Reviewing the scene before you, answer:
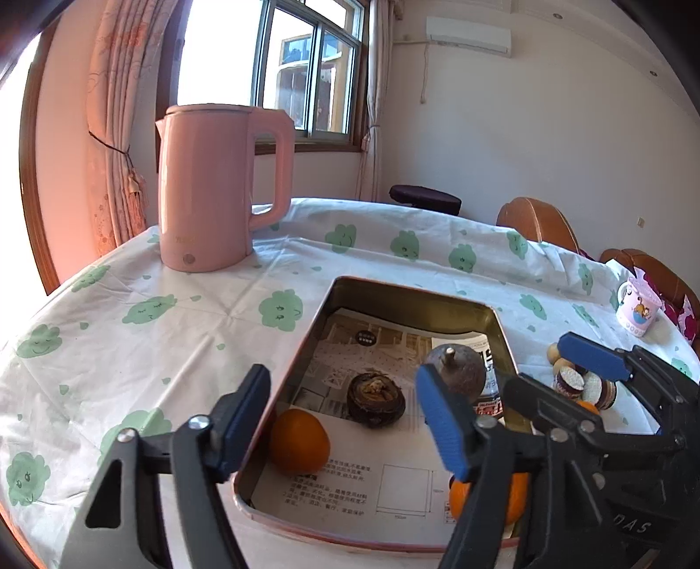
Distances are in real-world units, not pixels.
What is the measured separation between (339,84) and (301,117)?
2.033 ft

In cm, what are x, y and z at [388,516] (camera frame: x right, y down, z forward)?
(2.2, 12.5, 10.4)

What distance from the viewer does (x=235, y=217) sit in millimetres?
316

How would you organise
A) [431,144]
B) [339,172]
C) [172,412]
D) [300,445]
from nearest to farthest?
[300,445], [172,412], [339,172], [431,144]

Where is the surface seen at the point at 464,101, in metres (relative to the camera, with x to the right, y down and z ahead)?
(1.041, -1.670, 1.860)

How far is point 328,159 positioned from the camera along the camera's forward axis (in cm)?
179.3

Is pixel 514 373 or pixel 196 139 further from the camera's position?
pixel 196 139

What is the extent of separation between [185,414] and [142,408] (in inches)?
1.52

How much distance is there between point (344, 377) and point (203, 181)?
268 mm

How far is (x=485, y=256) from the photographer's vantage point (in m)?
0.386

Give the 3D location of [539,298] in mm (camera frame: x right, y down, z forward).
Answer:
(299, 17, 347)

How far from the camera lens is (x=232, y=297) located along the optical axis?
26.8 centimetres

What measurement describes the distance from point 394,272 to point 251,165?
0.236m

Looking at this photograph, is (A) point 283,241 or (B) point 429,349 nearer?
(B) point 429,349

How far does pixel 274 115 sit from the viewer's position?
0.280 metres

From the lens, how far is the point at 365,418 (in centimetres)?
15.2

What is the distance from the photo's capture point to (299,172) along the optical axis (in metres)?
1.552

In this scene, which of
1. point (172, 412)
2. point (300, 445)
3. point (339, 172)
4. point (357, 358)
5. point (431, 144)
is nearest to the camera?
point (300, 445)

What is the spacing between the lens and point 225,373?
0.593 feet

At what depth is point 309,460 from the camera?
0.377 feet

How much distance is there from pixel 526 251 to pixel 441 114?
2.269 m

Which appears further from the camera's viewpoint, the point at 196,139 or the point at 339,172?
the point at 339,172

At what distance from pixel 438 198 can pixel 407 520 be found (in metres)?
2.103
